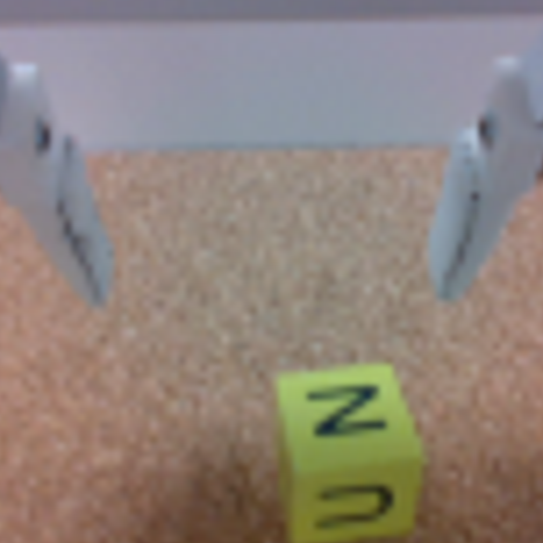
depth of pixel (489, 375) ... 259 millimeters
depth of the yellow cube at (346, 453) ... 191 millimeters
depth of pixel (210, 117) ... 376 millimeters
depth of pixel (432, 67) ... 372 millimeters
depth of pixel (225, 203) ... 341 millimeters
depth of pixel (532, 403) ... 249 millimeters
